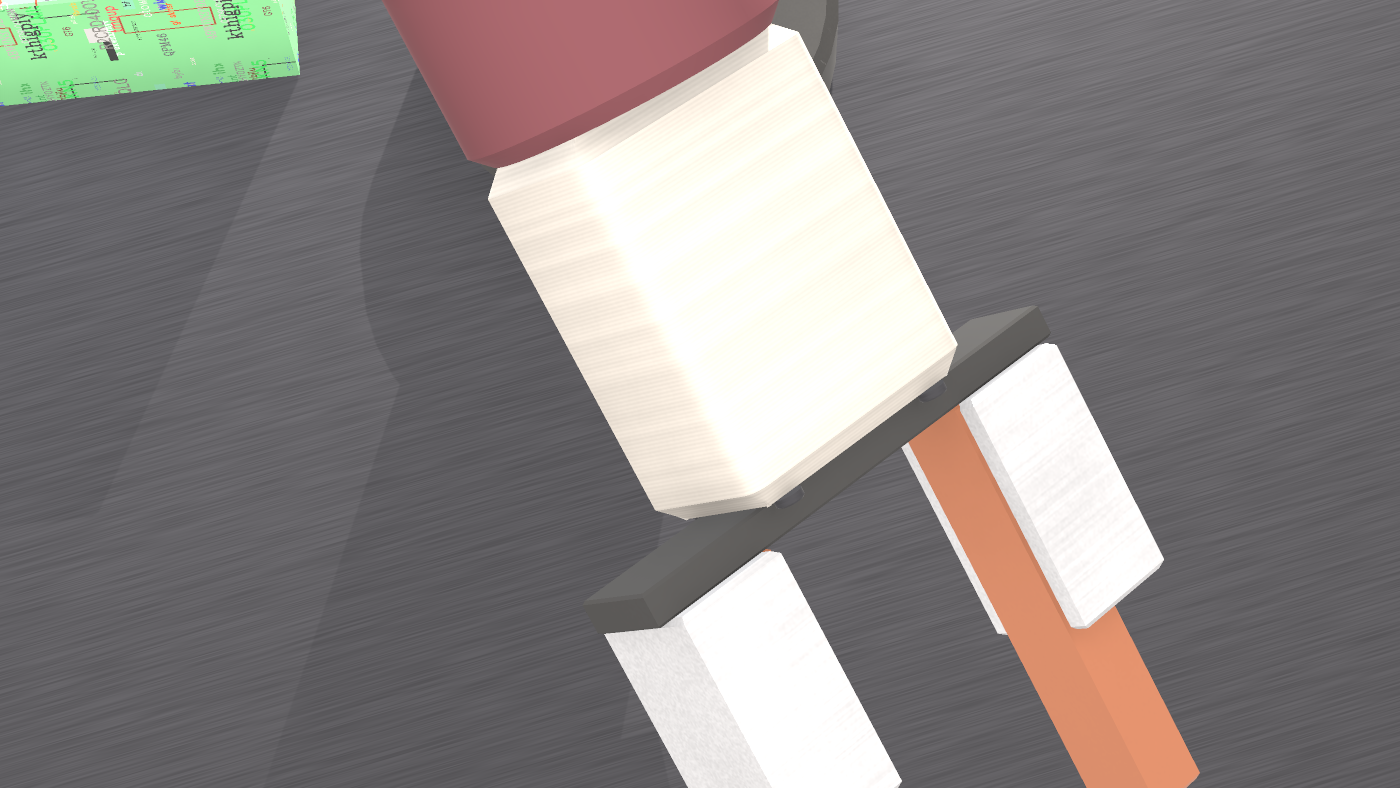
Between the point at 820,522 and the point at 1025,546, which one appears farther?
the point at 820,522

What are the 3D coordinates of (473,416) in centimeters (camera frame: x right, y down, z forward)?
(-7.1, 0.7, 92.3)

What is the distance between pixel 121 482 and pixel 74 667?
0.06 metres

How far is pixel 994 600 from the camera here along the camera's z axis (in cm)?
49.6

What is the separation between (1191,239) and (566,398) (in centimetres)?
20.6

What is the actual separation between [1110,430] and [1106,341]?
0.099 ft

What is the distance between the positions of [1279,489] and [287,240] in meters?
0.32

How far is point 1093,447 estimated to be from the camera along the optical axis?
0.49 m

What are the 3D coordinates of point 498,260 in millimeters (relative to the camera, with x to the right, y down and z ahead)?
(-64, -43, 943)

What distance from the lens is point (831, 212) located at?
0.46 metres

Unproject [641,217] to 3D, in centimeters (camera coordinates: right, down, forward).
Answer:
(-0.9, -2.6, 44.0)

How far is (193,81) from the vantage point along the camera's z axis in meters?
0.96

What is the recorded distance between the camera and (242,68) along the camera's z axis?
96.0cm

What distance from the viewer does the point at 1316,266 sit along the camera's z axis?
3.079ft

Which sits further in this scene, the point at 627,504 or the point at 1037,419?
the point at 627,504

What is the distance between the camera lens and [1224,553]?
2.962ft

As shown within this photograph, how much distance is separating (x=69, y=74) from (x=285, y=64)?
2.72 inches

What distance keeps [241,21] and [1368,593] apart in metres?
0.39

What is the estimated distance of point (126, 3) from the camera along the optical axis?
91.4 cm

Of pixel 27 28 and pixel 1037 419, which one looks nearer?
pixel 1037 419

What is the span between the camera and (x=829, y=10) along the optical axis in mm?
937
